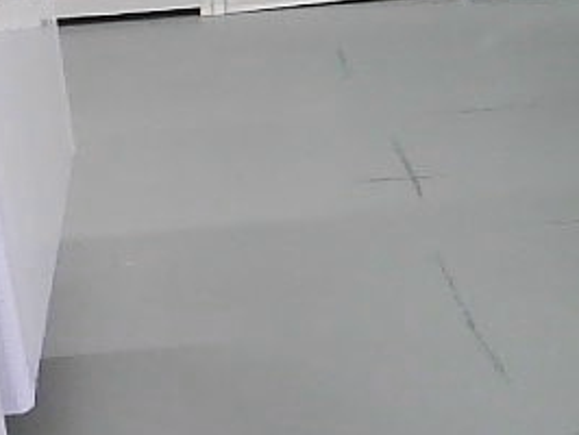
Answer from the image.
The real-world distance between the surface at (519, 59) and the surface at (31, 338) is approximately 7.8 feet.
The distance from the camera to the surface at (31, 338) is 4.0 feet.
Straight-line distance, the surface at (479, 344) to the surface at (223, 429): 1.6 feet.
